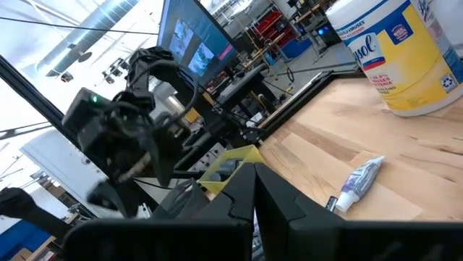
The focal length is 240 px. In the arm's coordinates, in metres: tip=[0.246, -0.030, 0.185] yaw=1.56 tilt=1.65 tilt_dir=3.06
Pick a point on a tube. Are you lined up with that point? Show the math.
Tube: pixel (360, 180)
Going straight down, the gripper lands: below the image
Error right in the image ≈ 0.062 m
Error up in the image ≈ 0.197 m
Image right, in the arm's axes = (cos(yaw), sin(yaw)) = (cos(1.56), sin(1.56)) = (0.011, 1.000)
Image up, in the arm's axes = (-sin(yaw), cos(yaw)) = (-1.000, 0.011)
Move = error right · image right + error up · image up = 0.062 · (0.011, 1.000) + 0.197 · (-1.000, 0.011) = (-0.196, 0.064) m
New position = tip + move = (0.246, -0.030) + (-0.196, 0.064) = (0.050, 0.034) m
Distance to move = √((-0.196)² + 0.064²) = 0.206 m
Lined up (within 0.02 m)? 0.206 ≥ 0.02, so no
